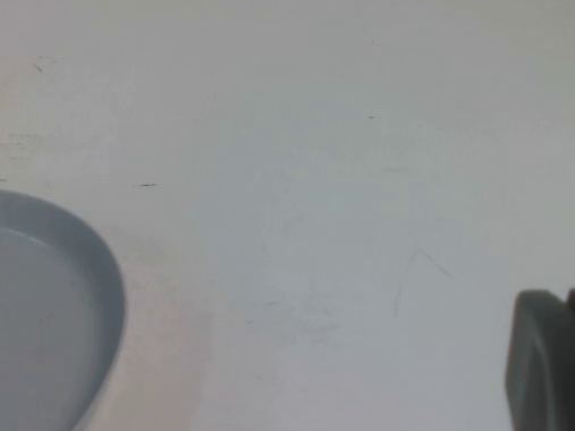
Let me know the depth of point column 557, row 83.
[A] 77.8 cm
[B] 46.7 cm

[B]

Find the depth of point column 128, row 407.
[A] 27.2 cm
[B] 48.4 cm

[A]

Which one is deeper in the image, point column 378, row 59 or point column 183, row 344?
[A] point column 183, row 344
[B] point column 378, row 59

[B]

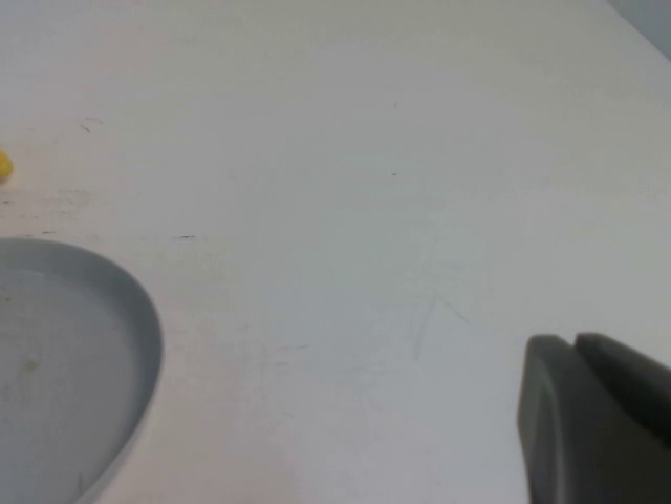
Let me know the depth of point column 182, row 77.
[A] 75.6 cm
[B] 52.7 cm

[B]

Find the depth of point column 114, row 460.
[A] 16.2 cm
[B] 25.4 cm

[B]

Which one is deeper in the image, point column 154, row 46 or point column 536, row 287?
[A] point column 536, row 287
[B] point column 154, row 46

[B]

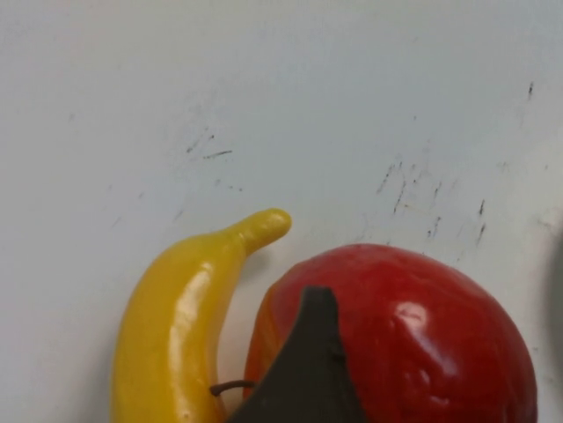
Let me know the depth of point column 493, row 349.
[A] 11.7 cm
[B] 16.8 cm

[A]

Find the depth of point column 488, row 174.
[A] 57.3 cm
[B] 22.6 cm
[C] 14.2 cm
[D] 36.0 cm

[B]

Which one is deeper in the image, point column 176, row 63 or point column 411, row 278?
[A] point column 411, row 278
[B] point column 176, row 63

[B]

